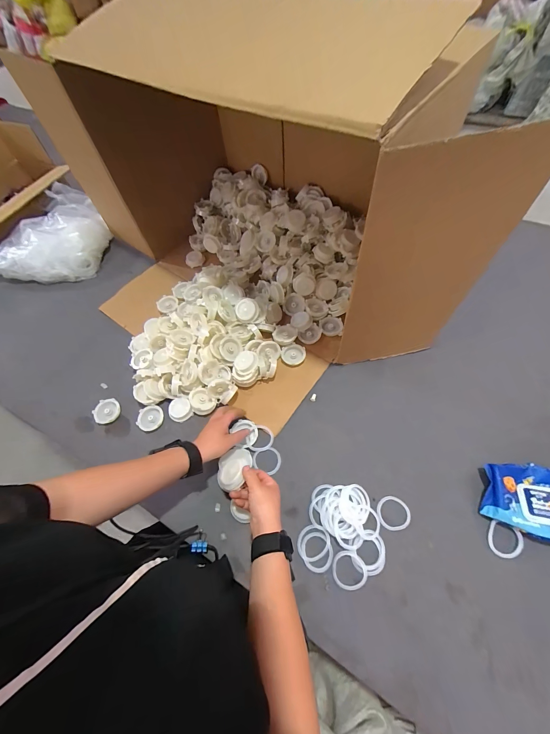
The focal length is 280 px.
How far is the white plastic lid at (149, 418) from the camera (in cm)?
63.5
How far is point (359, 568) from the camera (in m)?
0.474
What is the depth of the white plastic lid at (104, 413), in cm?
65.2
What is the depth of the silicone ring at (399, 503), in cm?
52.0
